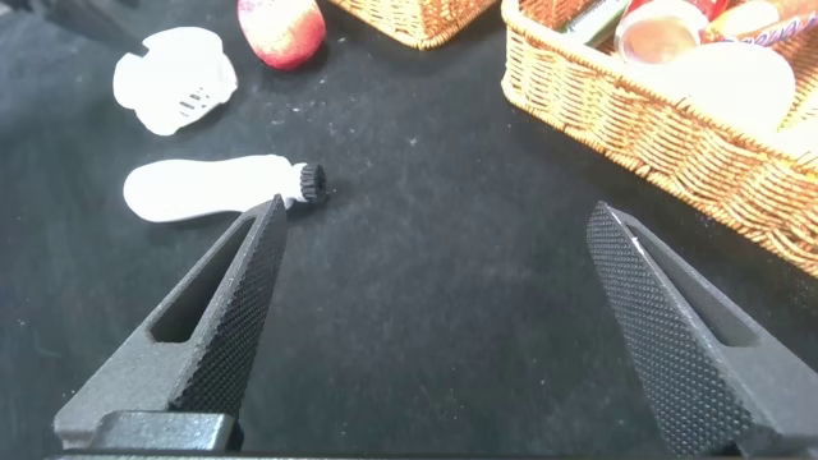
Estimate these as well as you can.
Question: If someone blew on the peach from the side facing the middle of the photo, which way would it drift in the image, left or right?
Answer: left

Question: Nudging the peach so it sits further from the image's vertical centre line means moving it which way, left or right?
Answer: left

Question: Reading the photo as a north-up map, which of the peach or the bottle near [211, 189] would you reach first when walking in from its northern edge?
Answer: the peach

